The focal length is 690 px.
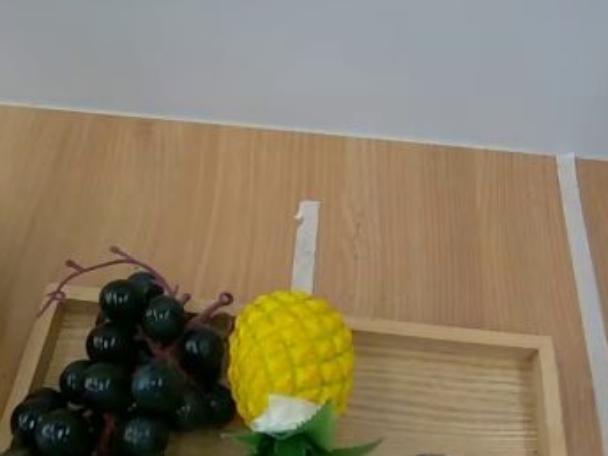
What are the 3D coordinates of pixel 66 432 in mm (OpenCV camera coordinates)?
(-95, 81, 265)

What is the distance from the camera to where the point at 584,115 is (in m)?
0.433

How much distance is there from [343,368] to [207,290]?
0.378 ft

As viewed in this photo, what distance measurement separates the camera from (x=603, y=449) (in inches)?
13.18

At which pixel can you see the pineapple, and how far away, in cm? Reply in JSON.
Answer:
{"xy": [292, 356], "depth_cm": 28.5}

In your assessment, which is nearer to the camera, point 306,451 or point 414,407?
point 306,451

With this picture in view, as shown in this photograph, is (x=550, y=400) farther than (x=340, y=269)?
No

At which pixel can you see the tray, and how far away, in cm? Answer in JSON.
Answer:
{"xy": [474, 402], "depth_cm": 33.9}

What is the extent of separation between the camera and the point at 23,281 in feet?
1.250

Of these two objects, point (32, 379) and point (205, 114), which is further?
point (205, 114)

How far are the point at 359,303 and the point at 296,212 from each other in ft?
0.239

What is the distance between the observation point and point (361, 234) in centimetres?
41.2

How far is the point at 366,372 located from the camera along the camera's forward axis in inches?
13.64

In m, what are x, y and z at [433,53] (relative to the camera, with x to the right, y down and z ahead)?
(0.075, -0.099, 0.406)

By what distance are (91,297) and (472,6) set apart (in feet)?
0.832

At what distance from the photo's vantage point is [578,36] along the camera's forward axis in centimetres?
38.9

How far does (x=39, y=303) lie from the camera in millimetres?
372

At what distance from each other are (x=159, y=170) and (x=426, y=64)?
0.174 meters

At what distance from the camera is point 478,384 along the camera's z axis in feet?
1.132
